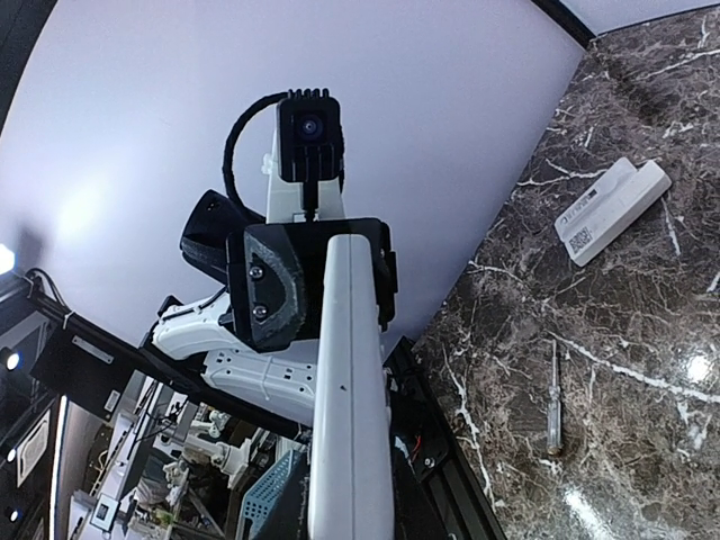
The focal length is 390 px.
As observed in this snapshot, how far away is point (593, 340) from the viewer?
1.100 feet

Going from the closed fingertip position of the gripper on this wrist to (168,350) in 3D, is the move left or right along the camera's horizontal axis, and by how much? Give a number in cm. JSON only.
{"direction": "left", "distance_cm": 24.2}

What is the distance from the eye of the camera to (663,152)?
0.33 metres

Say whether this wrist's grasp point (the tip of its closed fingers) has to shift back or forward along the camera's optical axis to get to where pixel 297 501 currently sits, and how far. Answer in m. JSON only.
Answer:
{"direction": "back", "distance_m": 0.024}

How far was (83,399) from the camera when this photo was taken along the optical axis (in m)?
0.70

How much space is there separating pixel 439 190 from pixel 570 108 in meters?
0.28

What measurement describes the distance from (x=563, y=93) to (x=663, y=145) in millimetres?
353

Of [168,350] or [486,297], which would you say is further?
[486,297]

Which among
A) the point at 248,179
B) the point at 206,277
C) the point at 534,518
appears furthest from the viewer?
the point at 206,277

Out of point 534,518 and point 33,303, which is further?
point 33,303

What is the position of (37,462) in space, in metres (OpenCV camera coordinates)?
(-3.963, 2.441, 3.356)

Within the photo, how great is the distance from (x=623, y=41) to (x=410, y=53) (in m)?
0.38

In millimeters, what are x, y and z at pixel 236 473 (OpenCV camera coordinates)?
(-390, 701, 1174)

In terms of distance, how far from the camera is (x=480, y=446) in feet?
1.33

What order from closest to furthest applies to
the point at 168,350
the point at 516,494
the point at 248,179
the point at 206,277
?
the point at 516,494, the point at 168,350, the point at 248,179, the point at 206,277

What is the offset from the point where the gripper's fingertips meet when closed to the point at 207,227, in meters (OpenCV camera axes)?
(-0.110, -0.085, 0.189)

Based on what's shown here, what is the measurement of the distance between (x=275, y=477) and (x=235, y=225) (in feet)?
2.28

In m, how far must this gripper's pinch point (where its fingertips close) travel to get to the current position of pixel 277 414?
0.67

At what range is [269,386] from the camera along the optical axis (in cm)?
49.3

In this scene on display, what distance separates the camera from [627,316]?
0.31 metres

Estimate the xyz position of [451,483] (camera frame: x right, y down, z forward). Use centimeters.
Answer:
(12.5, 26.0, 41.2)

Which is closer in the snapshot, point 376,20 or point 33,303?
point 376,20

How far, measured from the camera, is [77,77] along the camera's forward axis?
20.17 inches

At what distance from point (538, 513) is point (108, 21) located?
92.7cm

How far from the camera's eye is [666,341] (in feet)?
0.83

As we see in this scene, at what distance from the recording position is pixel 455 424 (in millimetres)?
472

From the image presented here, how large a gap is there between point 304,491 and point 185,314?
16.40 inches
